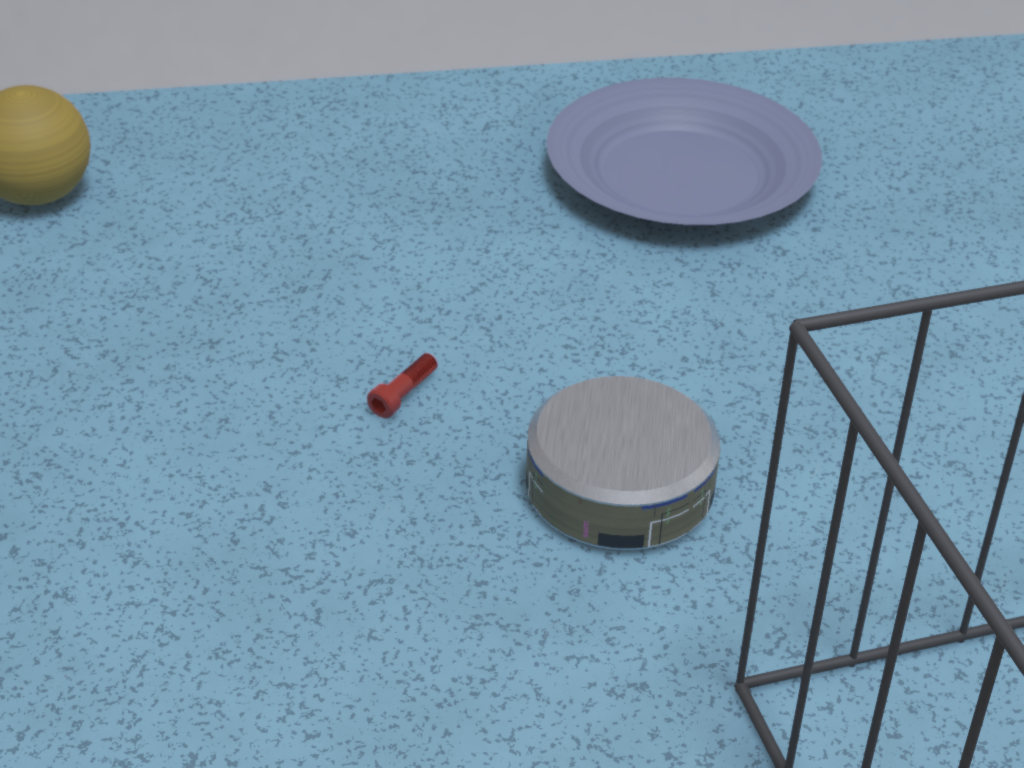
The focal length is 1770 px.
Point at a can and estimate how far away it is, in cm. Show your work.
Position in the image: (622, 462)
Edges: (526, 463), (718, 463)
Span in pixels = 718 - 526 = 192 px
Physical span: about 8.3 cm
Depth = focal length * physical span / span in pixels = 1770 * 8.3 / 192 = 76.5 cm
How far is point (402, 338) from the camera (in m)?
0.882
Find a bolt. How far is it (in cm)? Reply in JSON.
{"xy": [400, 386], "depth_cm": 83.4}
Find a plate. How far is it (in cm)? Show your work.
Position in the image: (684, 151)
Edges: (548, 151), (821, 151)
Span in pixels = 821 - 548 = 273 px
Physical span: about 15.3 cm
Depth = focal length * physical span / span in pixels = 1770 * 15.3 / 273 = 99.2 cm
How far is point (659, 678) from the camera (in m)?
0.714
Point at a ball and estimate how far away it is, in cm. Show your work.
Position in the image: (40, 145)
Edges: (45, 88), (45, 203)
Span in pixels = 203 - 88 = 115 px
Physical span: about 6.1 cm
Depth = focal length * physical span / span in pixels = 1770 * 6.1 / 115 = 93.9 cm
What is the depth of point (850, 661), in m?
0.717
